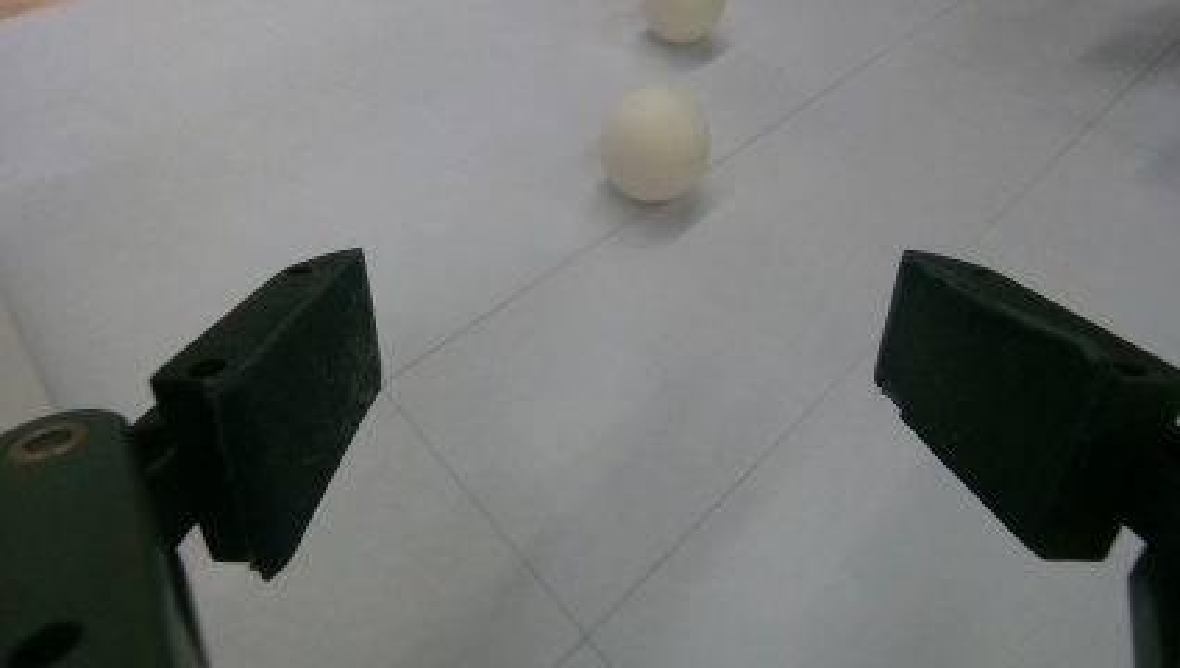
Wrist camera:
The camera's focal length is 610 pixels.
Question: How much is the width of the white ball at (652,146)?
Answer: Approximately 4 centimetres.

